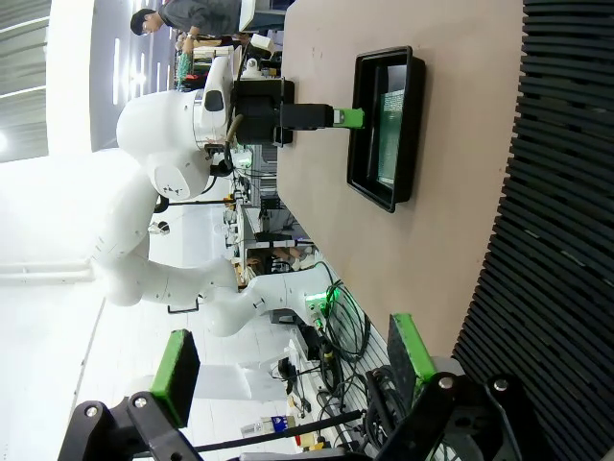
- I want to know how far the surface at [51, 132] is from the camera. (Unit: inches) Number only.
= 128.3
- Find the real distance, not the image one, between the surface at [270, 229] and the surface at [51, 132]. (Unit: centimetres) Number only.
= 303.0
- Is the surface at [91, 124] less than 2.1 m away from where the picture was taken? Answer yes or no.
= no
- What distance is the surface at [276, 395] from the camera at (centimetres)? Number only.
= 116.2
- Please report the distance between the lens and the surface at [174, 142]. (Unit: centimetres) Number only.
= 42.4
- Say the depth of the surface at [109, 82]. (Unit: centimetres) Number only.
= 398.2
